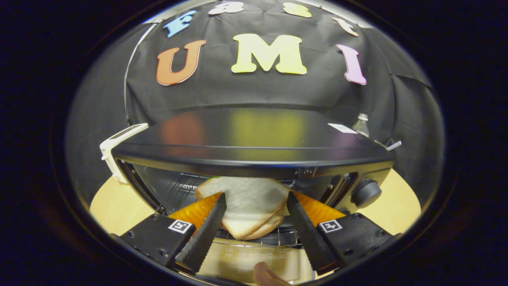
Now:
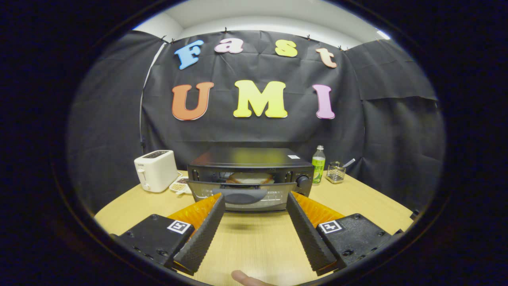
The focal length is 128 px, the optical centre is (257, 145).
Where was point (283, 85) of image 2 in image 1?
[298, 39]
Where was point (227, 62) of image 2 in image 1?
[223, 21]
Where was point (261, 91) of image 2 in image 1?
[269, 44]
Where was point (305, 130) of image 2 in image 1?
[332, 92]
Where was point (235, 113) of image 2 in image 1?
[233, 68]
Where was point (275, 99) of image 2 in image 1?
[289, 52]
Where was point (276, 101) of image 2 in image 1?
[290, 54]
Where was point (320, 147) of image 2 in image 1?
[364, 117]
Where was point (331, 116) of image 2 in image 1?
[363, 81]
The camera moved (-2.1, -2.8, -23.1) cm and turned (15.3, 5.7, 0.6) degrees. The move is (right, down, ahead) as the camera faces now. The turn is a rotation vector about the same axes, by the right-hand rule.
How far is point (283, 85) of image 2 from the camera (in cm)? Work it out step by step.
Same point in image 1: (298, 39)
Lens distortion: too large to triangulate
Depth by eye ≈ 80.8 cm
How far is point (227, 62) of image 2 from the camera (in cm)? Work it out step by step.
Same point in image 1: (223, 21)
Lens distortion: too large to triangulate
Depth by eye ≈ 74.1 cm
